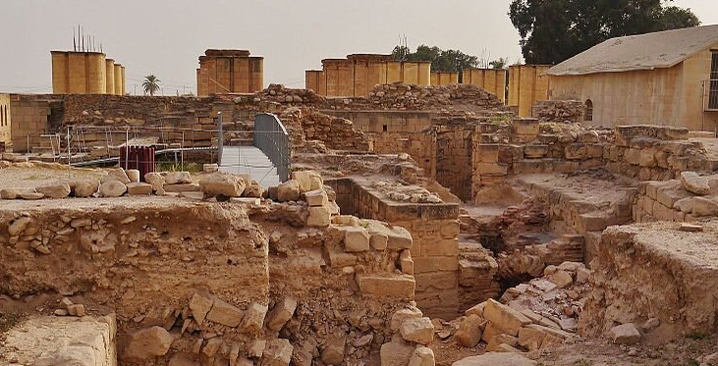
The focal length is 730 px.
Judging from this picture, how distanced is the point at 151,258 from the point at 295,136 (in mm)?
8135

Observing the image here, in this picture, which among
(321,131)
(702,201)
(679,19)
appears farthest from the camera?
(679,19)

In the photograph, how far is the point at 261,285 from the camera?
7.29 m

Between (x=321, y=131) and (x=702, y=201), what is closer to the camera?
(x=702, y=201)

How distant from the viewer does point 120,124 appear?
729 inches

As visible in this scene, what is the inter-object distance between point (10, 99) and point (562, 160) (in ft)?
49.2

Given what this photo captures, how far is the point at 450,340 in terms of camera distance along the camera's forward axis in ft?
27.8

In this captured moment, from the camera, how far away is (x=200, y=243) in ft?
23.5

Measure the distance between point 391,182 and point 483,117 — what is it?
926cm

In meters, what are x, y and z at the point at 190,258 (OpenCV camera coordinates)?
(-1.62, 0.73, 7.11)

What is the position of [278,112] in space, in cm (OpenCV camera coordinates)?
(-173, -153, 1603)

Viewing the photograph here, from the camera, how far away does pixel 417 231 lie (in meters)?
9.45

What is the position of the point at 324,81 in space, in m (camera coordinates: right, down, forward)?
(-1.13, -3.35, 24.49)

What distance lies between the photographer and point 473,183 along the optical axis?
16.0 meters

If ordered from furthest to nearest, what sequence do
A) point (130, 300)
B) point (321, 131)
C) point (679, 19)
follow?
1. point (679, 19)
2. point (321, 131)
3. point (130, 300)

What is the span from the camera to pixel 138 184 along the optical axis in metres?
7.80

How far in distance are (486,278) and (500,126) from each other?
8.37m

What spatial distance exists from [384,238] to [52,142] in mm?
10546

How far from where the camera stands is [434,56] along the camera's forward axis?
58694 millimetres

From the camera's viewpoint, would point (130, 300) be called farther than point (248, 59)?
No

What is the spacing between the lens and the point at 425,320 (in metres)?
7.40

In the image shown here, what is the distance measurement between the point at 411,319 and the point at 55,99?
16.5 metres

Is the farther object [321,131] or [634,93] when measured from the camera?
[634,93]
